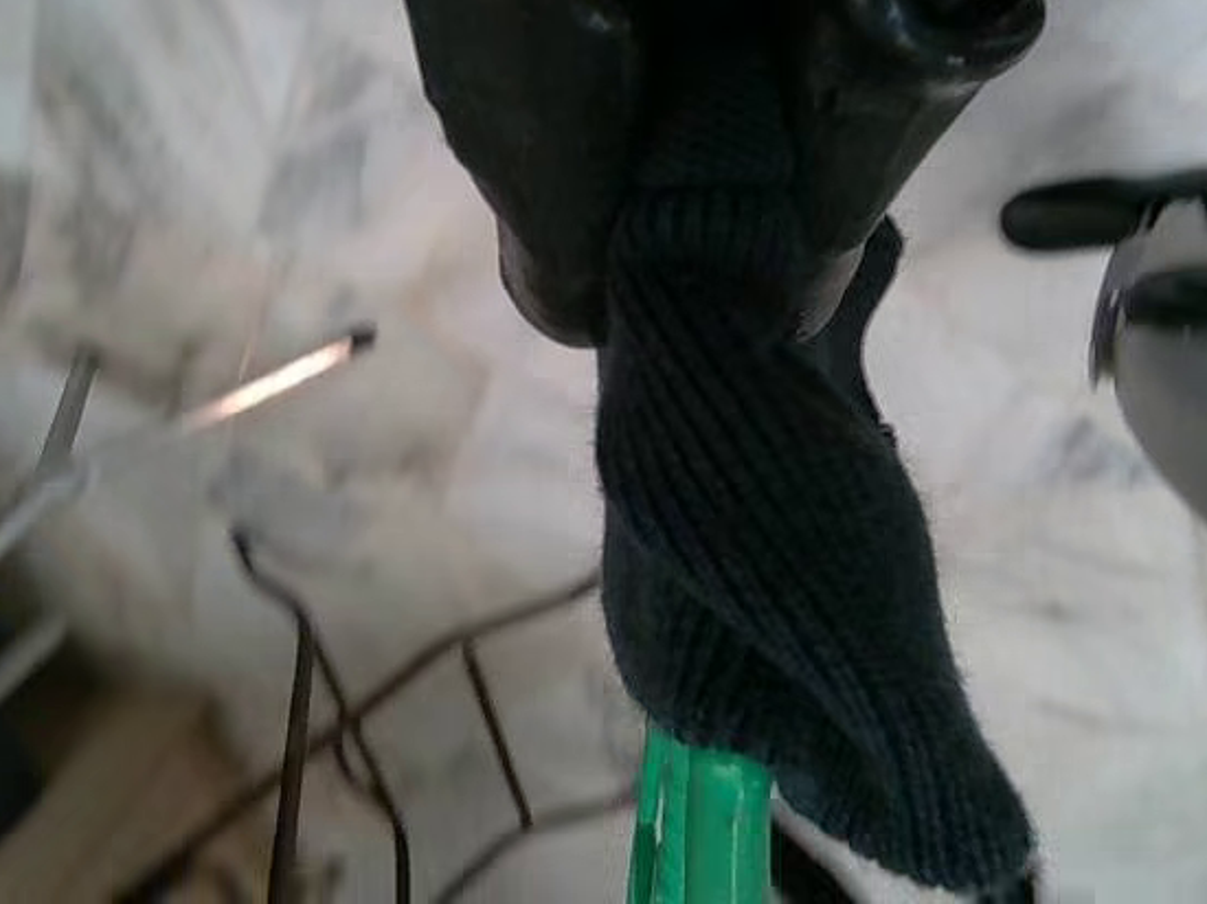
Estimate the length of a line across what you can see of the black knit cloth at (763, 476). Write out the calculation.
True span ≈ 5.5 cm
Edges: (677, 90), (844, 840)
Apparent span = √((844 − 677)² + (840 − 90)²) = 768 px
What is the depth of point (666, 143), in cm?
6.1
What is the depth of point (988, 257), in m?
0.820
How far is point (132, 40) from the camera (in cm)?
95.9
